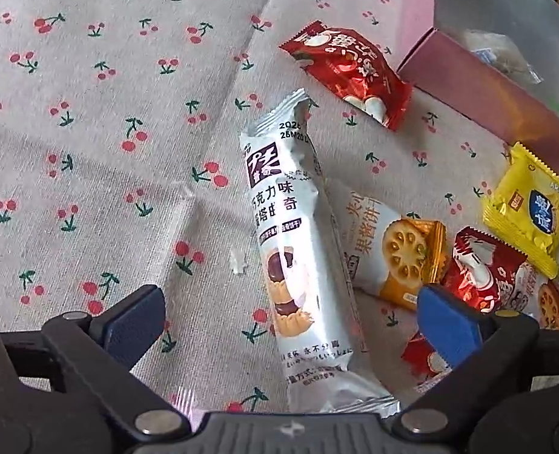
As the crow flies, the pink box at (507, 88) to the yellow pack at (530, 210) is 7.9cm.
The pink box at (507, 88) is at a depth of 24.8cm.
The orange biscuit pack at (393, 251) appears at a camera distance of 20.5cm.
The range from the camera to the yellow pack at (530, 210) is 23.6cm.
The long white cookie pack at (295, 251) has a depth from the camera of 17.0cm.
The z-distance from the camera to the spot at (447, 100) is 27.4cm.
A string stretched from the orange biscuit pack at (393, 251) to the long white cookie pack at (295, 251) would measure 5.8cm.
